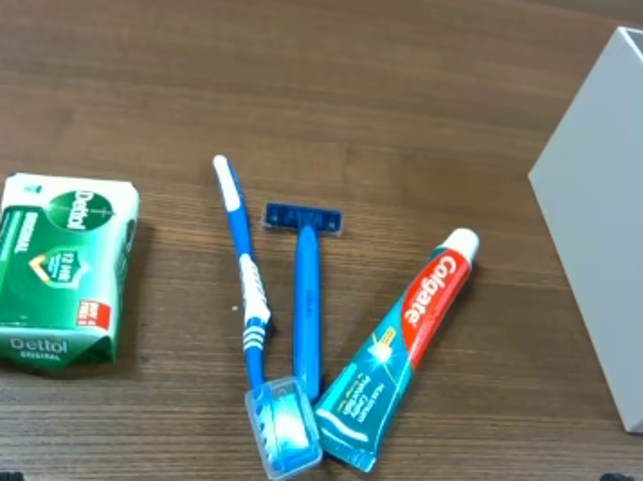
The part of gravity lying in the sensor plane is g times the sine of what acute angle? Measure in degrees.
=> ~46 deg
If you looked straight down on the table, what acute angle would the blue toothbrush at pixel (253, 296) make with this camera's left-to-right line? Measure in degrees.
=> ~77 deg
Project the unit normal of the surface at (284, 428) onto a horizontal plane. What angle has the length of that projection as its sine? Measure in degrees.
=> ~8 deg
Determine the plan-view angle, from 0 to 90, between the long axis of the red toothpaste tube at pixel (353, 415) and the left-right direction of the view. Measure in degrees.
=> ~62 deg
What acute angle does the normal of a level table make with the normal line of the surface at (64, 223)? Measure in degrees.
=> ~1 deg
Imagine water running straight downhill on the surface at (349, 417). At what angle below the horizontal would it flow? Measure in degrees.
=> ~6 deg
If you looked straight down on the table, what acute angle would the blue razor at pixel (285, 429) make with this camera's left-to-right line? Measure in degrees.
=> ~73 deg
